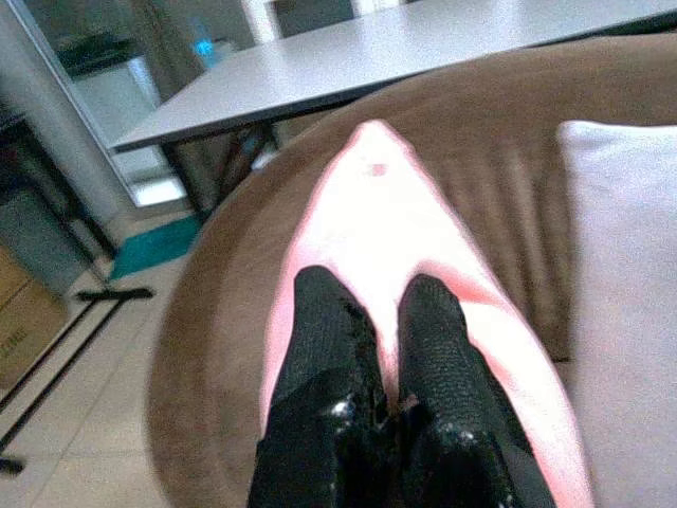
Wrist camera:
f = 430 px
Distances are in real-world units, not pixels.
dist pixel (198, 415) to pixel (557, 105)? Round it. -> 49 cm
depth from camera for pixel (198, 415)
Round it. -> 38 cm
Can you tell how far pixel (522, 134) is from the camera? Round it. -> 48 cm
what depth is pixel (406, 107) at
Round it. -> 51 cm
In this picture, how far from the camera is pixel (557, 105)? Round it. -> 48 cm
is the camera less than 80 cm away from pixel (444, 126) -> yes
